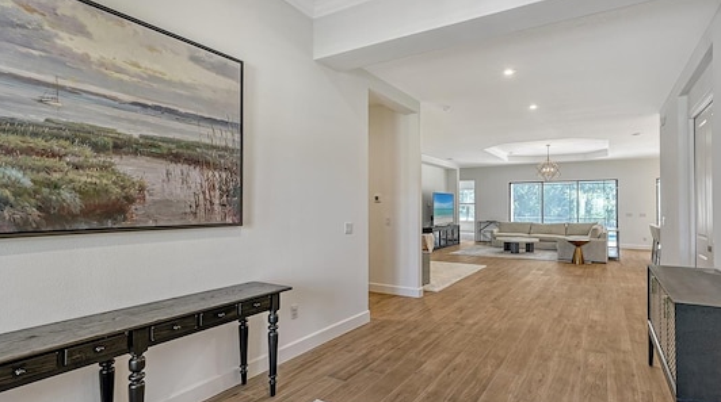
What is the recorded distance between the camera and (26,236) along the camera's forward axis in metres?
1.77

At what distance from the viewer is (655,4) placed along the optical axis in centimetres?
281

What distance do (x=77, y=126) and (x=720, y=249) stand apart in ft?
12.8

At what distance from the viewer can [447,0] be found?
274 centimetres

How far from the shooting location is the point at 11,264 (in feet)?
5.76

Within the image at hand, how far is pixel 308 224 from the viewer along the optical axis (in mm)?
3371

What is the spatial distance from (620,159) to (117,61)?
1240 centimetres

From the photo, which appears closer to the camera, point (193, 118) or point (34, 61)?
point (34, 61)

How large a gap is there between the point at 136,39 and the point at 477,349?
11.0ft

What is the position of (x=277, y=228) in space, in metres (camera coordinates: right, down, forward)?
(-0.65, 0.21, 3.07)

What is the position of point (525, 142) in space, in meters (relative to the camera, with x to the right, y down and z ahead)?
(3.82, -1.34, 8.77)

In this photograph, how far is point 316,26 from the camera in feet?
11.3

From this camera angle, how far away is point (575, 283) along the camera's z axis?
243 inches

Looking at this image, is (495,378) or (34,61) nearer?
(34,61)

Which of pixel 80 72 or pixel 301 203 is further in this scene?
pixel 301 203

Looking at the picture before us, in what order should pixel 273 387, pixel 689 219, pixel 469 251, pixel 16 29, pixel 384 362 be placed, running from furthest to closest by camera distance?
1. pixel 469 251
2. pixel 689 219
3. pixel 384 362
4. pixel 273 387
5. pixel 16 29

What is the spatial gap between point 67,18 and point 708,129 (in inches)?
184

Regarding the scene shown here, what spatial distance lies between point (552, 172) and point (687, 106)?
17.3 ft

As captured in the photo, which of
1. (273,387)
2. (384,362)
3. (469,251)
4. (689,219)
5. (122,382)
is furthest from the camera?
(469,251)

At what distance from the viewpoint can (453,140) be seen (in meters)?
8.32

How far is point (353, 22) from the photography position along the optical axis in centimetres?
324

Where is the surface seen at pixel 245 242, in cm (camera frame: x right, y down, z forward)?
(-81, 30, 281)

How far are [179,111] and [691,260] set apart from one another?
4.72 m
